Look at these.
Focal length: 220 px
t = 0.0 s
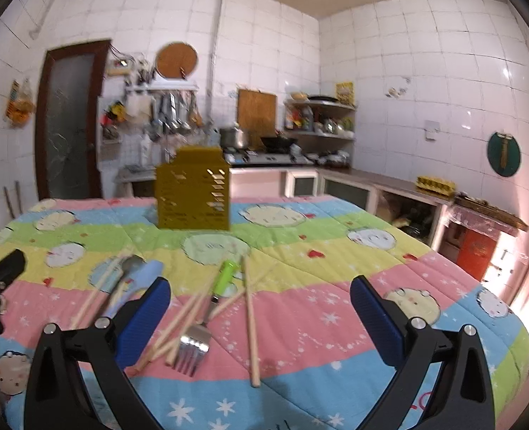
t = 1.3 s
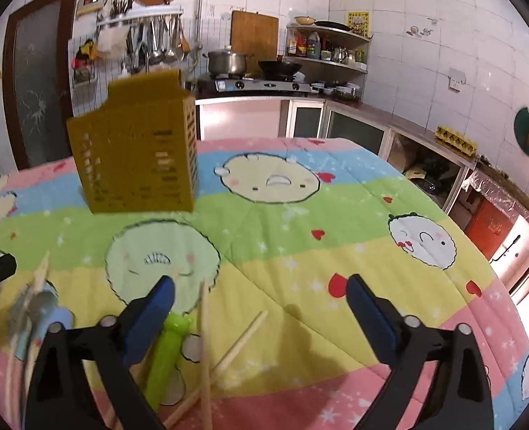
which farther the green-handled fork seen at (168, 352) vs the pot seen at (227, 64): pot
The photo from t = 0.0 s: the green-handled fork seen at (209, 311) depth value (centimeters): 21.4
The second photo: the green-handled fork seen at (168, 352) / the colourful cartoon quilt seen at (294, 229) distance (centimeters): 16.4
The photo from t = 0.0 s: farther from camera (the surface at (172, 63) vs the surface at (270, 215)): surface at (172, 63)
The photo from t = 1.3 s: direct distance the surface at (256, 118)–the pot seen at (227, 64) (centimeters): 39.2
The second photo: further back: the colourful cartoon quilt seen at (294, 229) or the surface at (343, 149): surface at (343, 149)
